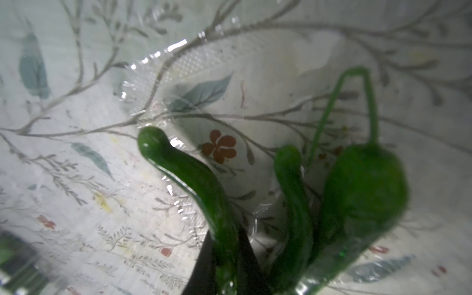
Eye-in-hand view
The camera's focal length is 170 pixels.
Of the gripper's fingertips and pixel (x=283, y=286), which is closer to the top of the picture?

the gripper's fingertips

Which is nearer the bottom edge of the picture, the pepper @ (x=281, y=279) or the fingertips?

the pepper @ (x=281, y=279)

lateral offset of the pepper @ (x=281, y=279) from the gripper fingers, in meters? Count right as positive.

0.026

